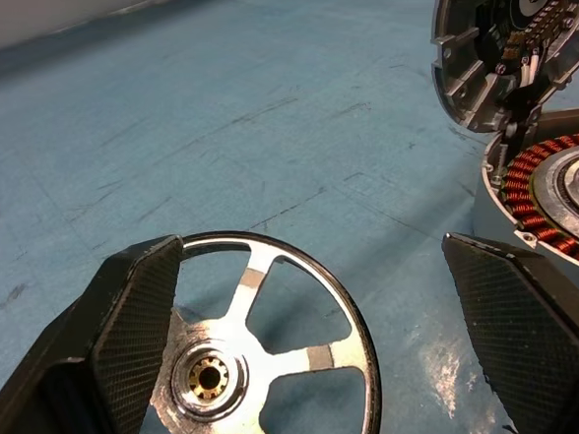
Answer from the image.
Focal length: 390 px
How far is it from the spoked rotor at (x=261, y=364) over to point (x=56, y=16)? Tell me briefly.
Answer: roughly 517 mm
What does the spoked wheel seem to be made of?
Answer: It seems to be made of metal.
What's the z-distance of the spoked rotor at (x=261, y=364) from the camera? Tell me briefly.
Answer: Approximately 98 mm.
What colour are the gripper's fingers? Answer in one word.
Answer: Black
Which one's nearer, point (x=508, y=66) or point (x=375, y=195)? Tell me briefly.
Answer: Point (x=508, y=66) is closer to the camera.
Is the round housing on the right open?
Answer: Yes, its insides can be seen.
